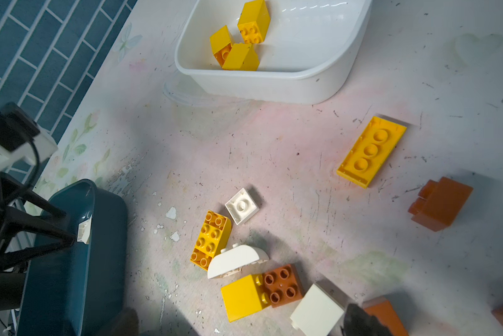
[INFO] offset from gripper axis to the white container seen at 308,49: right: 10.0 centimetres; up: 12.1 centimetres
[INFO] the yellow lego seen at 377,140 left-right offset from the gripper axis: right: 14.4 centimetres
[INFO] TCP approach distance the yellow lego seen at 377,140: 15.0 centimetres
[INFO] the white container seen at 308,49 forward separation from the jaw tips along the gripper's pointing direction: 27.4 centimetres
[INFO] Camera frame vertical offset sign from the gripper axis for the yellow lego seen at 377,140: up
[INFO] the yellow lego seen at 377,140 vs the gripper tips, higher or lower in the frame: higher
